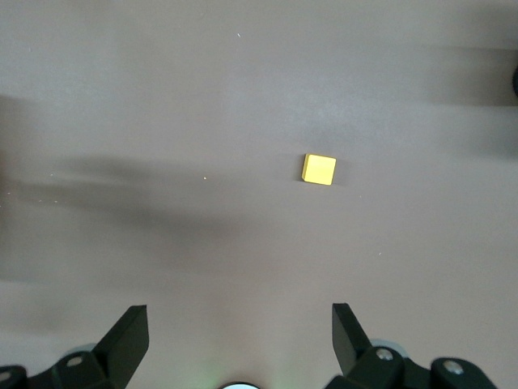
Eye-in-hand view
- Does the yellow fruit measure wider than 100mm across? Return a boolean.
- I don't see a yellow fruit.
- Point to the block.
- column 320, row 169
